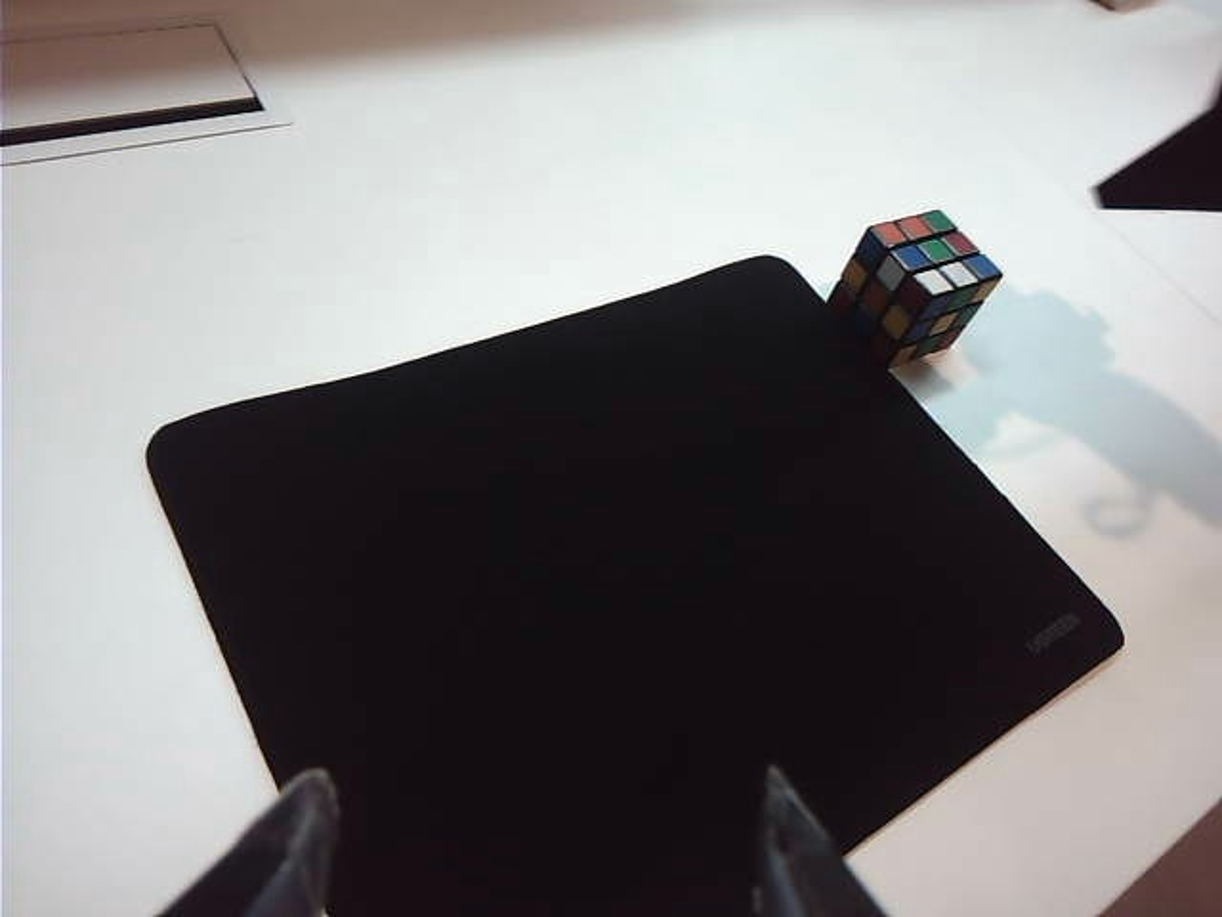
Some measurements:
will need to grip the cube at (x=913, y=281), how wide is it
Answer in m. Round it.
0.08 metres

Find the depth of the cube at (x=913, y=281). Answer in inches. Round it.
18 inches

